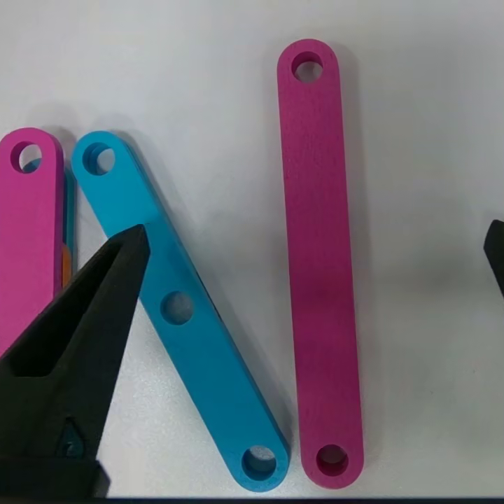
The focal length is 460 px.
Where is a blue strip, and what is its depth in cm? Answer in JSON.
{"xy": [202, 351], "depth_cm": 13.2}
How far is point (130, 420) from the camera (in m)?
0.140
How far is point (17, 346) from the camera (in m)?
0.084
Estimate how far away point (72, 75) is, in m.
0.145
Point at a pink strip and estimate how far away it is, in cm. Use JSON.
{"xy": [323, 316], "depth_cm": 12.8}
